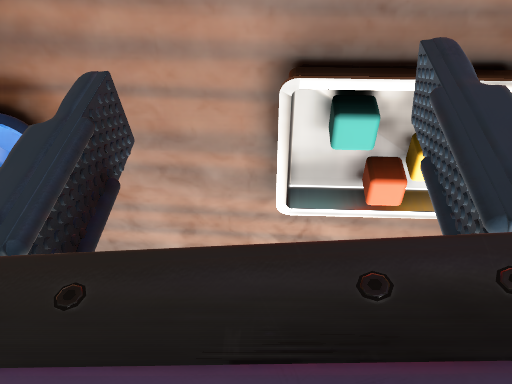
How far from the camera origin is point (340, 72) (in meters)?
0.395

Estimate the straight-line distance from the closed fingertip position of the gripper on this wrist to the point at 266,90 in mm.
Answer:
282

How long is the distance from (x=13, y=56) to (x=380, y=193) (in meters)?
0.361

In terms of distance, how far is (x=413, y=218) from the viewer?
53.9 centimetres

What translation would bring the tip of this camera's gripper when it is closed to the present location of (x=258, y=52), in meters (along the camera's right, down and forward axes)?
(0.000, -0.089, 0.248)

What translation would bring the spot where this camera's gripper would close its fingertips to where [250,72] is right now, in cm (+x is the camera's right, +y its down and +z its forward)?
(-0.7, -7.5, 26.2)

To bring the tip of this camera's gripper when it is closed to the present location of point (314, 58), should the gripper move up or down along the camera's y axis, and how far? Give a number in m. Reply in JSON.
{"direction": "up", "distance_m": 0.084}

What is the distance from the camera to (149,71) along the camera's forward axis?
41.6cm

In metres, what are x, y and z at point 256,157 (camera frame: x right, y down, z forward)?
(0.001, -0.036, 0.483)

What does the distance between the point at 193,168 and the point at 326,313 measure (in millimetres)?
447

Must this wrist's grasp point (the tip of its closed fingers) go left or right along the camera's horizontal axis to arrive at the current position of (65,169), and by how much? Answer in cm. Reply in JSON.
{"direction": "left", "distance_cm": 4.9}

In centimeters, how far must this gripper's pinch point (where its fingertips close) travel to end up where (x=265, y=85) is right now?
27.9

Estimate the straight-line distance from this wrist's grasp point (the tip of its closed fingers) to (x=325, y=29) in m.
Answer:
0.259

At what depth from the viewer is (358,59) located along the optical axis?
399 mm

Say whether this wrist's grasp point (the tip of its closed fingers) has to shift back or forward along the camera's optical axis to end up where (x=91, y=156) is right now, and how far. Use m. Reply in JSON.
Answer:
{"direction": "back", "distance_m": 0.019}

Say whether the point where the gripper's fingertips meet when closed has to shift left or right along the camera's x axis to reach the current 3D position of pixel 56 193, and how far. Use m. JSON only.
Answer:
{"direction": "left", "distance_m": 0.049}

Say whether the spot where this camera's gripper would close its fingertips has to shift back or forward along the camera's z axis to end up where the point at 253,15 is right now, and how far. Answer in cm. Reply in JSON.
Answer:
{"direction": "forward", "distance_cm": 22.5}

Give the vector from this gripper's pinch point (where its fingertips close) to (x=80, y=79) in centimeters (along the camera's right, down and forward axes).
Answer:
(-5.7, -0.3, -0.7)

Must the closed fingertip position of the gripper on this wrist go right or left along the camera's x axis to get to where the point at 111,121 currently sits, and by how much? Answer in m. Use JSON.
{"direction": "left", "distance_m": 0.048}

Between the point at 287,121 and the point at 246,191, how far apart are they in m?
0.135
